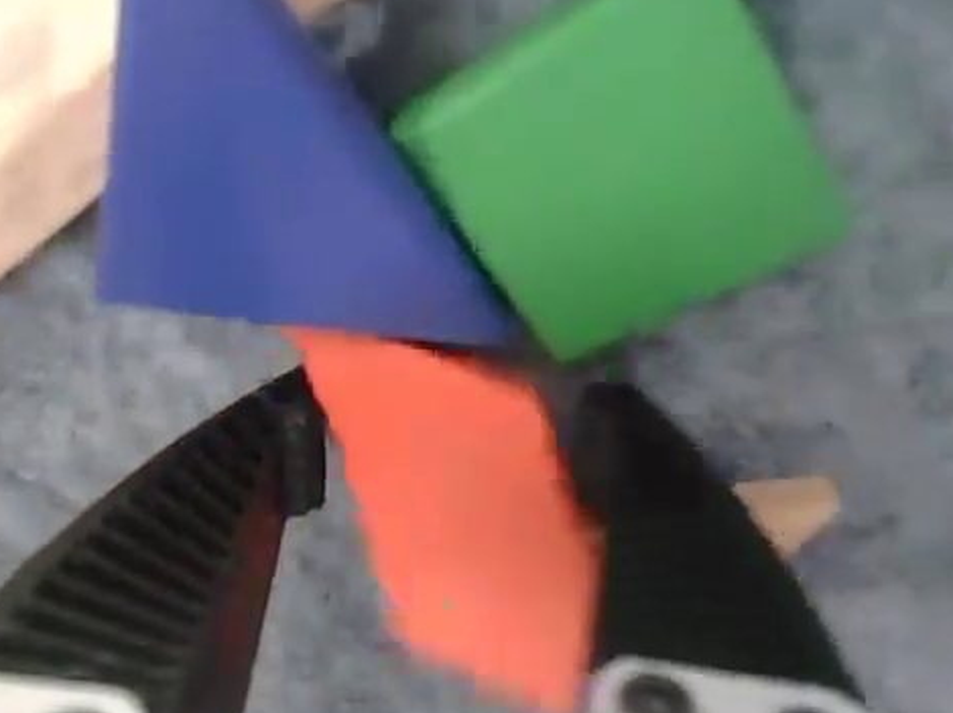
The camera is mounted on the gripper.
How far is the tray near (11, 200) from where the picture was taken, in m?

0.100 meters

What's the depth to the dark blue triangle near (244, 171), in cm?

7.4 centimeters

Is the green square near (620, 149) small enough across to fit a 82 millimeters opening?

Yep

